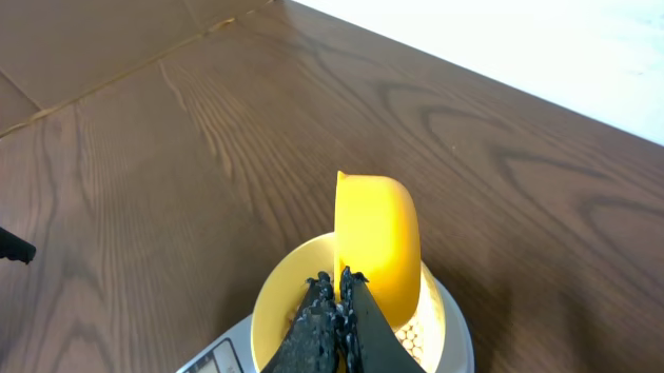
Input: In this picture, how far from the camera is pixel (144,289)? Measure in millimeters. Just the number.
Output: 359
Input: Where along the depth axis is pixel (148,76), counting from the camera? Measure in millimeters. Just the number.
Output: 719
Input: Is pixel (609,314) nearer the camera than the white strip at (542,50), or is it the reverse?
Output: pixel (609,314)
Input: Pixel (47,312) and pixel (80,179): which of them is farther from the lens?
Output: pixel (80,179)
